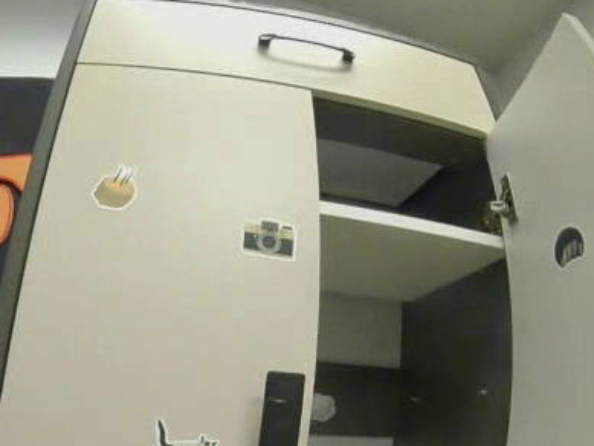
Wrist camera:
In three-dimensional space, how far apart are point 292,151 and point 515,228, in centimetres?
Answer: 27.0 cm
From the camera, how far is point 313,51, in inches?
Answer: 23.2 in
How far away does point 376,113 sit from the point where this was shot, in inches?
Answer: 22.9 in
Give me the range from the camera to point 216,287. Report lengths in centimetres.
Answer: 40.0 cm
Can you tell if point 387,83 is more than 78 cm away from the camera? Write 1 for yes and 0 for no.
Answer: 0
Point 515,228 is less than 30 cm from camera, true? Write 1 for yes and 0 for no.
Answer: 0
